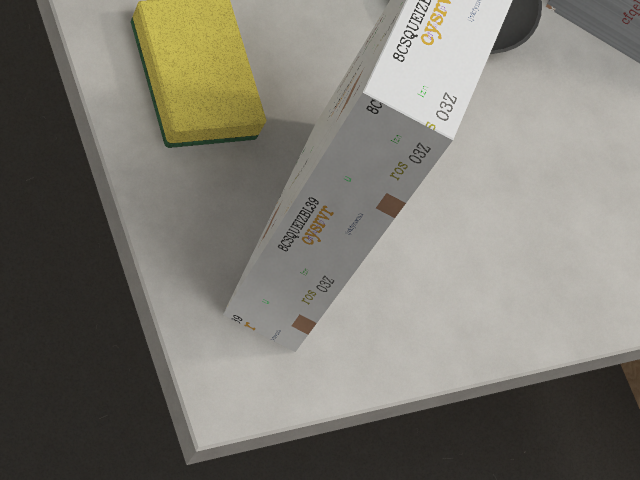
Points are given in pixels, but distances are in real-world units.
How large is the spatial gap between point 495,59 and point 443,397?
30.3 cm

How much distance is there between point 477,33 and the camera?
102.5 centimetres

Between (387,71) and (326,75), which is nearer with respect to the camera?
(387,71)

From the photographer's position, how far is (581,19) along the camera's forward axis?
4.756 feet

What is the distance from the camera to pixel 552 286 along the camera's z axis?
1330 mm

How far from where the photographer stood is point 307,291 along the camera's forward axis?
116.5cm

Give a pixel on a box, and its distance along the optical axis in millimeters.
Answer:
[365,159], 1028 millimeters

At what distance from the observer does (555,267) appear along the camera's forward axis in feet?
4.391

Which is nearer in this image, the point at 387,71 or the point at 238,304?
the point at 387,71

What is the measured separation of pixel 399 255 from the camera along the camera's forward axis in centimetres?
129.9

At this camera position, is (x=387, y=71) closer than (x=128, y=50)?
Yes

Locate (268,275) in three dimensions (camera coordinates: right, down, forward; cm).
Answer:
(-3.4, 2.4, 116.7)

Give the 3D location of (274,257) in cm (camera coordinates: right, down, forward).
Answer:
(-3.0, 1.1, 114.7)

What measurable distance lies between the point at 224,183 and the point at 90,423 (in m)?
0.958

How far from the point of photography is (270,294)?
3.888 feet

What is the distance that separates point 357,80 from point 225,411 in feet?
0.846

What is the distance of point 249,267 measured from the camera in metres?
1.204

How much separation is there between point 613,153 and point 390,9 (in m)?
0.347
